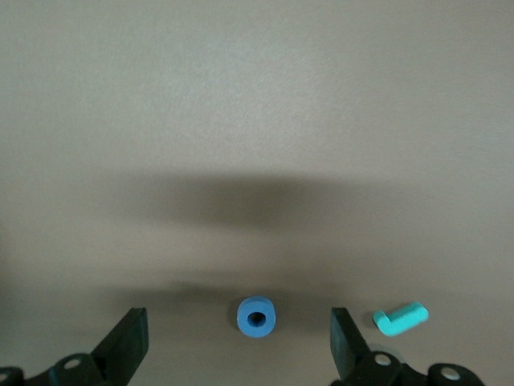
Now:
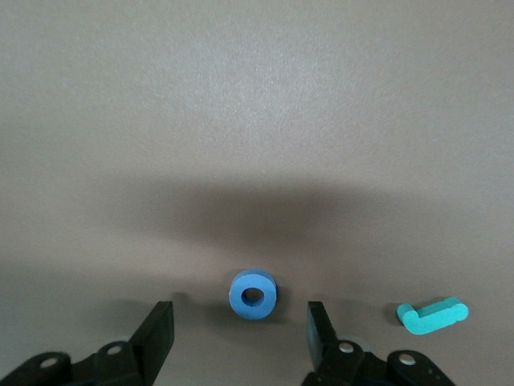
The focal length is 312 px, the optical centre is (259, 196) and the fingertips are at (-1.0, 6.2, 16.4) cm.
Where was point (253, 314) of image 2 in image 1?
[258, 333]
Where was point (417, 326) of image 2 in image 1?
[389, 328]
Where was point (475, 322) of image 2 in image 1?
[435, 322]
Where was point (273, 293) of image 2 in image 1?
[273, 315]
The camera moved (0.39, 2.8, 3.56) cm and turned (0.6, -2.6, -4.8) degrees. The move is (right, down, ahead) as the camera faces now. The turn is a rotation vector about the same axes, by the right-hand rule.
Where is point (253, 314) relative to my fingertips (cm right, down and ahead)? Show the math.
In image 1: (258, 333)
Lens distortion: small
With the camera's turn undone = (258, 333) rotated by (-0.6, 2.6, 4.8) degrees = (261, 337)
Shift in y = 337 - 314 = 23 px
Pixels from centre = 337 - 196 = 141 px
Depth = (focal length × move down - pixels from centre × move ahead) / shift = (312 × 2.8 - 141 × 3.56) / 23 = (873.6 - 501.96) / 23 = 371.64 / 23 = 16.2 cm
Right of the camera = (x - centre x) × depth / focal length = (253 - 259) × 16.2 / 312 = -0.3 cm
Down from the camera = (y - centre y) × depth / focal length = (314 - 196) × 16.2 / 312 = 6.1 cm
From the fingertips = (right, down, depth) - fingertips = (-0.3, 6.1, 16.2) - (-1.0, 6.2, 16.4) = (0.7, -0.1, -0.2) cm
Would the fingertips close on that exact spot? yes
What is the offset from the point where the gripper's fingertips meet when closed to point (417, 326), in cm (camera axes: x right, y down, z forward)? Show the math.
In image 1: (389, 328)
Lens distortion: small
With the camera's turn undone = (389, 328) rotated by (-0.6, 2.6, 4.8) degrees = (395, 346)
Shift in x = 395 - 417 = -22 px
Pixels from centre = 395 - 259 = 136 px
Depth = (focal length × move right - pixels from centre × move ahead) / shift = (312 × 0.39 - 136 × 3.56) / (-22) = (121.68 - 484.16) / (-22) = -362.48 / (-22) = 16.5 cm
Right of the camera = (x - centre x) × depth / focal length = (417 - 259) × 16.5 / 312 = 8.4 cm
Down from the camera = (y - centre y) × depth / focal length = (326 - 196) × 16.5 / 312 = 6.9 cm
From the fingertips = (right, down, depth) - fingertips = (8.4, 6.9, 16.5) - (-1.0, 6.2, 16.4) = (9.4, 0.7, 0.1) cm
Would the fingertips close on that exact spot? no
